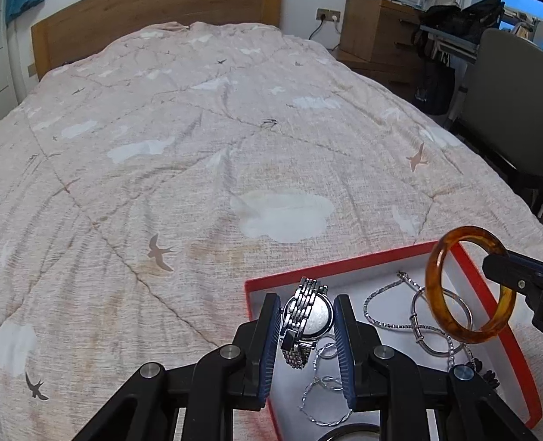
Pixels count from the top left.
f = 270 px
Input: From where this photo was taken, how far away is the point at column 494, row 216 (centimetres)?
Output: Around 26.3 centimetres.
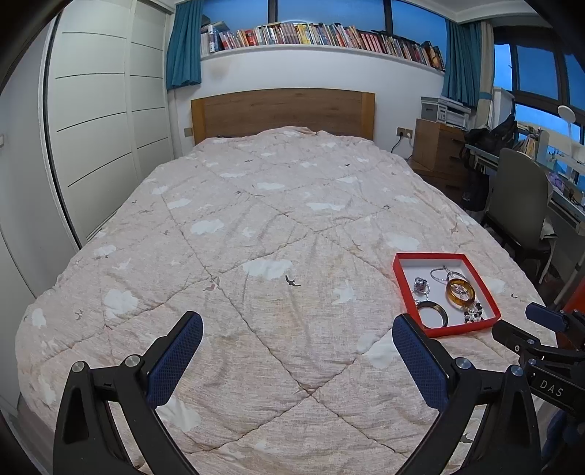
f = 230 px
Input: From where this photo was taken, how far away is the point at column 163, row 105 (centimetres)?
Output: Around 142.1 centimetres.
